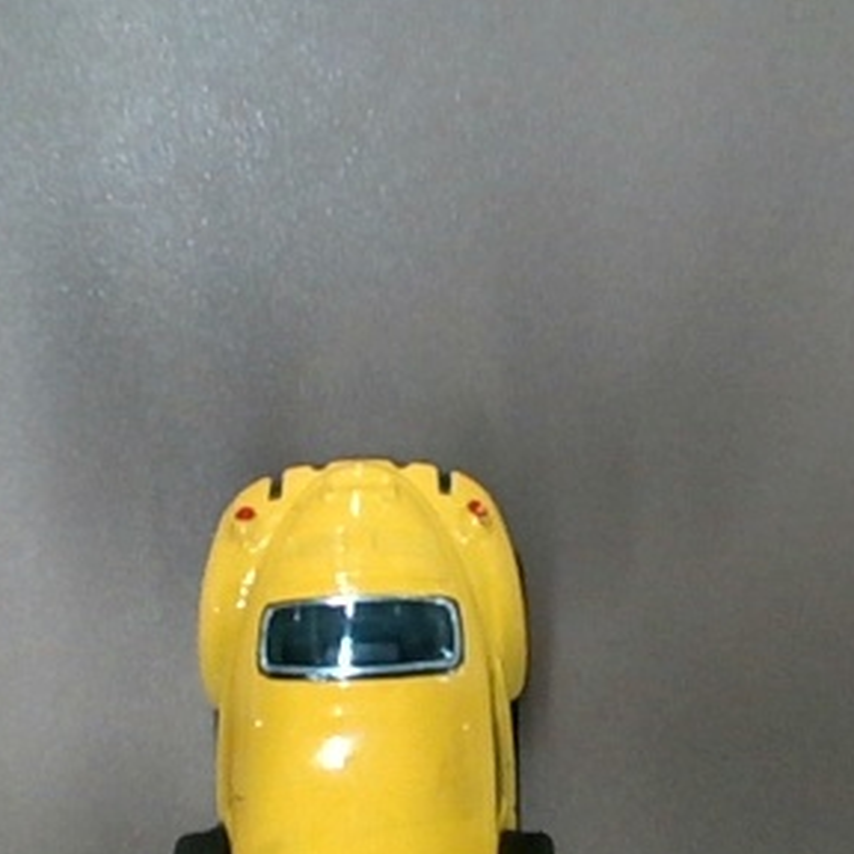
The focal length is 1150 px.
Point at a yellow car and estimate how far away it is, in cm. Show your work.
Position in the image: (360, 597)
Edge pixels: (220, 812), (514, 812)
Span in the image = 514 - 220 = 294 px
True span ≈ 3.9 cm
Depth = focal length * true span / span in the image = 1150 * 3.9 / 294 = 15.3 cm
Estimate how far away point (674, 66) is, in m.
0.17
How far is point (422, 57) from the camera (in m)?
0.17
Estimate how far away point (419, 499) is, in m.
0.16
